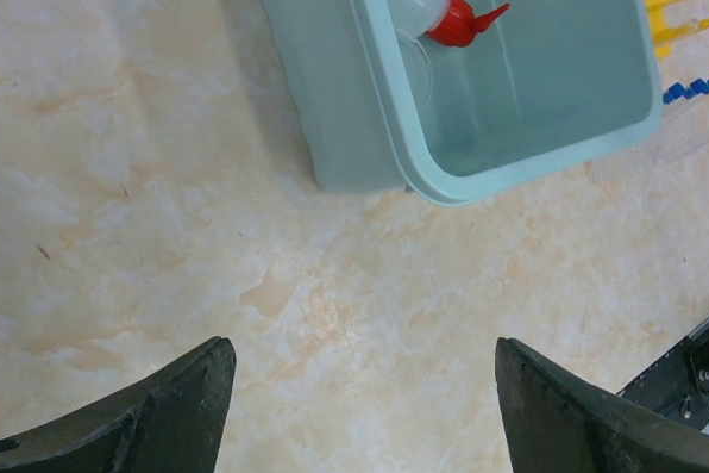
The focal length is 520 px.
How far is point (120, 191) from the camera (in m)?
0.304
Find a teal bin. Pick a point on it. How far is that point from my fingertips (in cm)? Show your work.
Where the fingertips would meet: at (363, 353), depth ≈ 14.9 cm
Teal bin: at (453, 122), depth ≈ 42.7 cm
Ahead = object depth - fingertip depth = 42.7 - 14.9 = 27.8 cm
Right of the fingertips ≈ 7.6 cm
Down from the fingertips ≈ -15.5 cm
Straight-line distance = √(ahead² + right² + down²) = √(27.8² + 7.6² + (-15.5)²) = 32.7 cm
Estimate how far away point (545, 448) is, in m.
0.107
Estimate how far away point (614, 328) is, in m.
0.539
